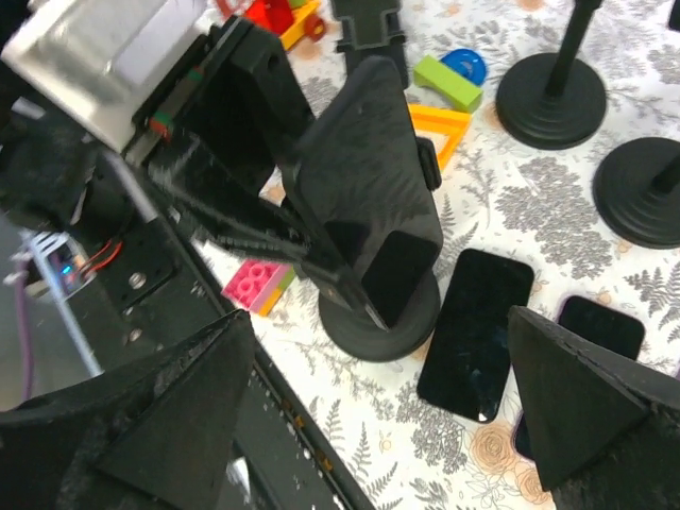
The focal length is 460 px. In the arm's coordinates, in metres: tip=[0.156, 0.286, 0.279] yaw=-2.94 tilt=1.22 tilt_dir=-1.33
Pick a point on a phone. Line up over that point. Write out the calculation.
Phone: at (463, 376)
Where the gripper would land: (417, 385)
Gap right in the picture ≈ 0.040 m
Gap up in the picture ≈ 0.007 m
Picture right, in the arm's axes = (cos(yaw), sin(yaw)) = (cos(-2.94), sin(-2.94)) = (-0.980, -0.200)
Picture up, in the arm's axes = (-sin(yaw), cos(yaw)) = (0.200, -0.980)
Move = gap right · picture right + gap up · picture up = 0.040 · (-0.980, -0.200) + 0.007 · (0.200, -0.980) = (-0.038, -0.015) m
New position = tip + move = (0.156, 0.286) + (-0.038, -0.015) = (0.118, 0.271) m
Distance to move = √((-0.038)² + (-0.015)²) = 0.041 m
Lined up to begin with (within 0.02 m)? 0.041 ≥ 0.02, so no
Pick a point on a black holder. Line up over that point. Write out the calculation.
Black holder: at (551, 92)
Where the gripper would land: (417, 385)
Gap right in the picture ≈ 0.144 m
Gap up in the picture ≈ 0.280 m
Picture right, in the arm's axes = (cos(yaw), sin(yaw)) = (cos(-2.94), sin(-2.94)) = (-0.980, -0.200)
Picture up, in the arm's axes = (-sin(yaw), cos(yaw)) = (0.200, -0.980)
Move = gap right · picture right + gap up · picture up = 0.144 · (-0.980, -0.200) + 0.280 · (0.200, -0.980) = (-0.085, -0.303) m
New position = tip + move = (0.156, 0.286) + (-0.085, -0.303) = (0.071, -0.017) m
Distance to move = √((-0.085)² + (-0.303)²) = 0.315 m
Lined up to begin with (within 0.02 m)? 0.315 ≥ 0.02, so no
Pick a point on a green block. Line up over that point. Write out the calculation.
Green block: at (436, 77)
Where the gripper would land: (417, 385)
Gap right in the picture ≈ 0.029 m
Gap up in the picture ≈ 0.308 m
Picture right, in the arm's axes = (cos(yaw), sin(yaw)) = (cos(-2.94), sin(-2.94)) = (-0.980, -0.200)
Picture up, in the arm's axes = (-sin(yaw), cos(yaw)) = (0.200, -0.980)
Move = gap right · picture right + gap up · picture up = 0.029 · (-0.980, -0.200) + 0.308 · (0.200, -0.980) = (0.033, -0.308) m
New position = tip + move = (0.156, 0.286) + (0.033, -0.308) = (0.189, -0.022) m
Distance to move = √(0.033² + (-0.308)²) = 0.310 m
Lined up to begin with (within 0.02 m)? 0.310 ≥ 0.02, so no
